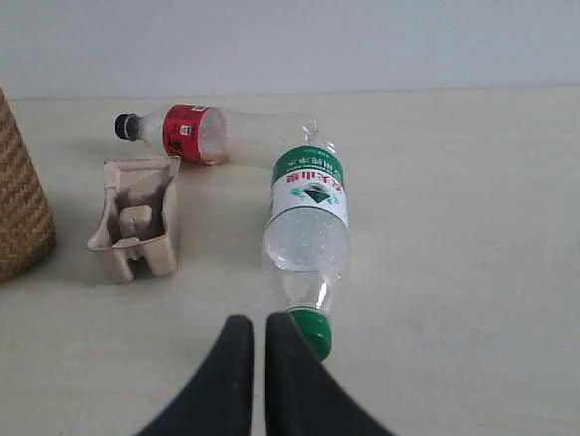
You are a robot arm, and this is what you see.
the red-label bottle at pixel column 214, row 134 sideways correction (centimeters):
left: 4.4
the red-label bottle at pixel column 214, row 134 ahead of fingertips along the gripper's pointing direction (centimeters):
41.0
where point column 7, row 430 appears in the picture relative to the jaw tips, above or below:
below
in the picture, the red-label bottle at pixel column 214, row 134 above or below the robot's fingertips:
above
